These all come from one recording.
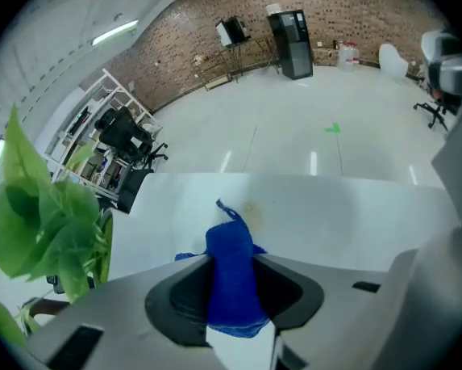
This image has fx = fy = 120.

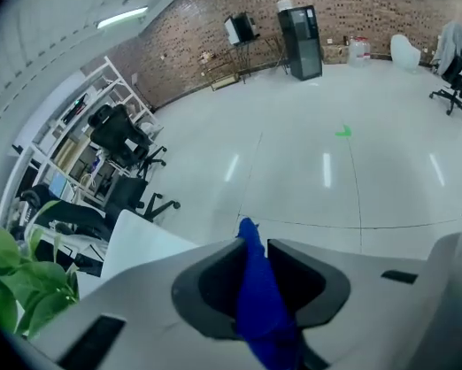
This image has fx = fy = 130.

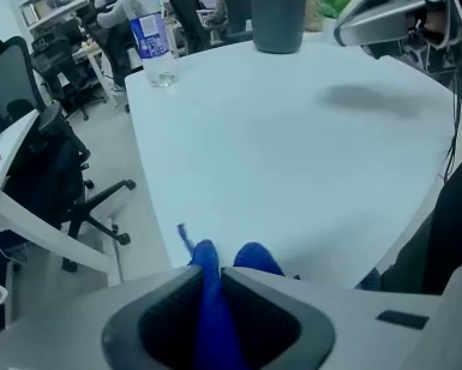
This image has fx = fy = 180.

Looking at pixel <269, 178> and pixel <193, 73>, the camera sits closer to pixel <269, 178>.
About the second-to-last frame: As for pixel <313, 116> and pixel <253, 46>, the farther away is pixel <253, 46>.
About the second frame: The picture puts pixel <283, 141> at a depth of 112.7 centimeters.
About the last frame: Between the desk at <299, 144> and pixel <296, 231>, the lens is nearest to pixel <296, 231>.
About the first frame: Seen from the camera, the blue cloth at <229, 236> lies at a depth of 10.0 centimeters.
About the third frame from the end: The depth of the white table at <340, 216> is 9.2 centimeters.
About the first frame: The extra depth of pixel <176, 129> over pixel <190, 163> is 69.7 centimeters.
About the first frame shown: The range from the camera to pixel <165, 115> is 317.1 centimeters.
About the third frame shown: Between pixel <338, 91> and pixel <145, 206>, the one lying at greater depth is pixel <145, 206>.
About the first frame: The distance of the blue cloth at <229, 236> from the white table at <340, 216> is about 10.9 centimeters.
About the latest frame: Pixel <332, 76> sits 31.6 centimeters from the camera.
